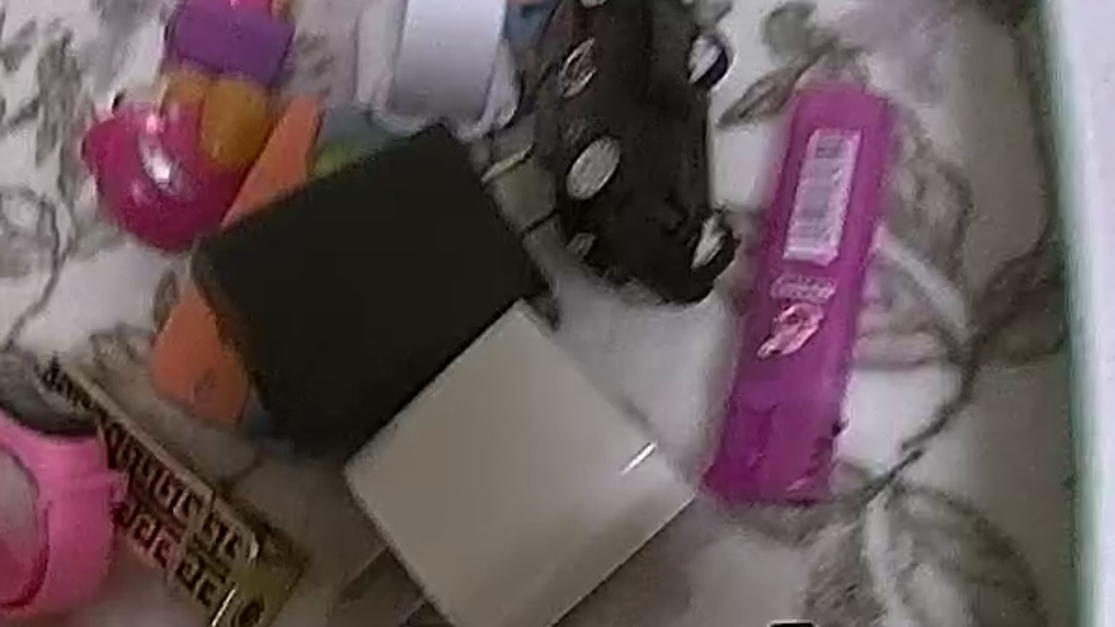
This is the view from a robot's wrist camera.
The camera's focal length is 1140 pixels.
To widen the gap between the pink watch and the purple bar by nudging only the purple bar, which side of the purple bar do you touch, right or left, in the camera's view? left
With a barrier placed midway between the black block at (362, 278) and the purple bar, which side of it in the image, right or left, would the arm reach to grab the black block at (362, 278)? left
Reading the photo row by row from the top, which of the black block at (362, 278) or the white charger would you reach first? the black block
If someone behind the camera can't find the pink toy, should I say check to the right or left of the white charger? left
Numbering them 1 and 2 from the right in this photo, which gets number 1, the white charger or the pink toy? the white charger
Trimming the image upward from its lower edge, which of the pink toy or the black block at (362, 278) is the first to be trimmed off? the black block
